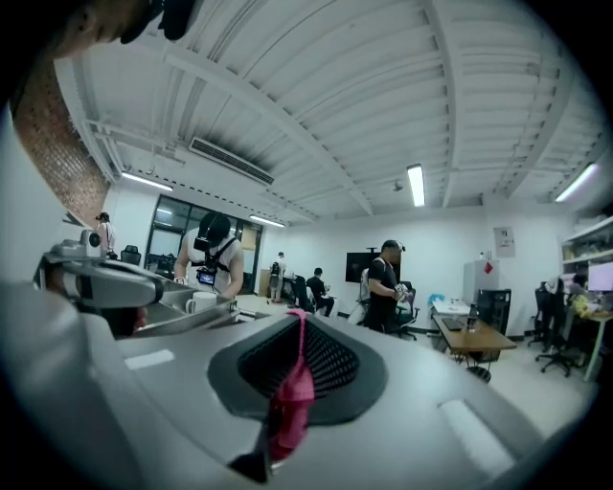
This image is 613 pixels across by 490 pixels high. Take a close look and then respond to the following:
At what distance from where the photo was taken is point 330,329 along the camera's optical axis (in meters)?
0.085

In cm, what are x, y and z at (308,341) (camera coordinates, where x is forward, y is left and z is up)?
(9.7, -0.3, -8.0)

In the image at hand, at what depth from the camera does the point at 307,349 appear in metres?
0.097

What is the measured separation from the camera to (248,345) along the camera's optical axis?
0.063 m

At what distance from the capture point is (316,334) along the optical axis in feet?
0.295

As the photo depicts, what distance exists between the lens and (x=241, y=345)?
6.1cm

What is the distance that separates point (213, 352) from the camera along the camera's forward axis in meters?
0.051

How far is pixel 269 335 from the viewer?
75 mm

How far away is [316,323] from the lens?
0.309 ft

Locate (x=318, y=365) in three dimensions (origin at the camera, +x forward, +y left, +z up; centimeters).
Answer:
(8.2, -0.9, -9.0)
